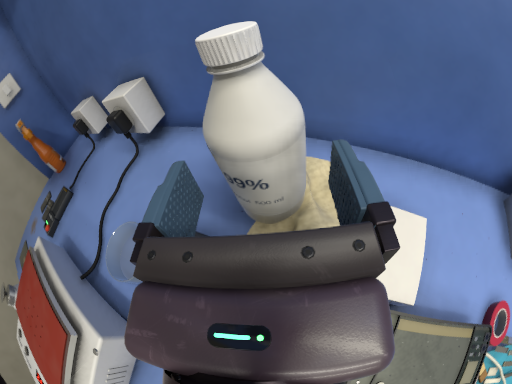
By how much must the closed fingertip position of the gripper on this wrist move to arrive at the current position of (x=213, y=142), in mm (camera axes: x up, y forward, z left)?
(16, -16, 28)

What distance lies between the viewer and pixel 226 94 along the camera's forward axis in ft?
0.313

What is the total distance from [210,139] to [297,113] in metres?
0.056

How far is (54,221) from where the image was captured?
26.5cm

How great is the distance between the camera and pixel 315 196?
20.7cm

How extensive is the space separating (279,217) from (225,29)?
15.7cm

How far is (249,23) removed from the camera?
0.074 meters

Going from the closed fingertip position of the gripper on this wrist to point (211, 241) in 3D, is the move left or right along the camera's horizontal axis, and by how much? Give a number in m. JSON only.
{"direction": "left", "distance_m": 0.019}

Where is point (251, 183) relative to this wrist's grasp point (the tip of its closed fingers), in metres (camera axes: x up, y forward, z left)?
(-0.008, 0.004, 0.006)

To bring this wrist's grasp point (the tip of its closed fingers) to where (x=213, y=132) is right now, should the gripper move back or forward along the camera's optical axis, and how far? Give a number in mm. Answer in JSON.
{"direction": "back", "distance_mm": 19}

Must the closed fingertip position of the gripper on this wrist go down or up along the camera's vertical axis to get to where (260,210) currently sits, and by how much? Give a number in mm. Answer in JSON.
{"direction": "down", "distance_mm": 30}

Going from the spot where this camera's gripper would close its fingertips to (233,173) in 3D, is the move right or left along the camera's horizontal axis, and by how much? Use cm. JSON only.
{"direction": "left", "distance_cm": 1.8}

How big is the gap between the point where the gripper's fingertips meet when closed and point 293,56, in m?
0.132

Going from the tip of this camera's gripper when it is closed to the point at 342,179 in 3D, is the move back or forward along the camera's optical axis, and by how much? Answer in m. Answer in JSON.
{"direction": "back", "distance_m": 0.032}

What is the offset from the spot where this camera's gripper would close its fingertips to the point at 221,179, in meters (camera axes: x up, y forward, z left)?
(0.002, 0.115, 0.046)

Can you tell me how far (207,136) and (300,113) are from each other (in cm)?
6.0

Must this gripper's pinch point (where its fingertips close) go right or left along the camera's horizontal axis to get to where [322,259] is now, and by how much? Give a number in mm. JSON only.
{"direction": "right", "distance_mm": 19}

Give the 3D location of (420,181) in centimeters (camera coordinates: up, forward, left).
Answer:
(1.3, 18.9, -21.1)

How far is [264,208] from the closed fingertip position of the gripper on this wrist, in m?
0.046

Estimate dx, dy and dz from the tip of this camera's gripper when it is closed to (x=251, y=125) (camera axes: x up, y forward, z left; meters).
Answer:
(0.022, -0.029, 0.005)
